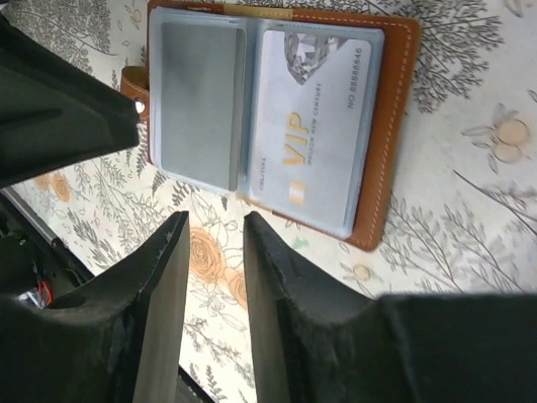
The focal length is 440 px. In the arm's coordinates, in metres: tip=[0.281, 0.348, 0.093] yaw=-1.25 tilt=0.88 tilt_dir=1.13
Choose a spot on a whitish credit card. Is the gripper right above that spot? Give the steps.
Whitish credit card: pixel (312, 68)
Going straight down, the gripper lands at: (321, 167)
Gap right in the image ≈ -0.006 m
Gap up in the image ≈ 0.044 m
Image right, in the arm's axes = (cos(yaw), sin(yaw)) = (cos(-1.25), sin(-1.25)) = (0.315, -0.949)
Image up, in the arm's axes = (-sin(yaw), cos(yaw)) = (0.949, 0.315)
Move = gap right × image right + gap up × image up = -0.006 × (0.315, -0.949) + 0.044 × (0.949, 0.315) = (0.040, 0.020) m
Goal = tip + move = (0.281, 0.348) + (0.040, 0.020) = (0.321, 0.368) m
Distance to move = √(0.040² + 0.020²) = 0.045 m
Lined up (within 0.02 m)? 0.045 ≥ 0.02, so no
